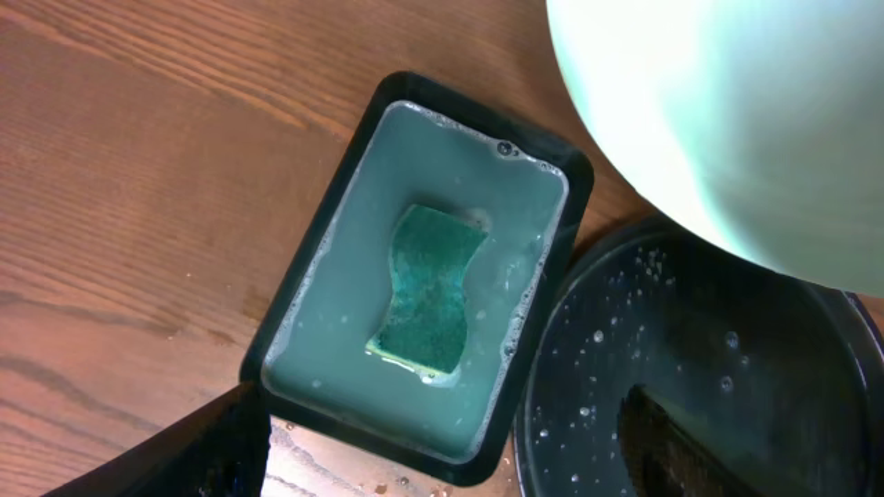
Question: Measure the gap from the fingertips to the green sponge.
1) 1.137 metres
2) 0.680 metres
3) 0.243 metres
4) 0.406 metres
Answer: 3) 0.243 metres

Question: In which direction and by how much should the end effector translate sideways to align with the round tray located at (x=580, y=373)?
1) left by 0.112 metres
2) right by 0.112 metres
Answer: 2) right by 0.112 metres

Question: How far is the round tray in front of your fingers, counting only the direction they point?
1) 0.378 metres
2) 0.216 metres
3) 0.123 metres
Answer: 2) 0.216 metres

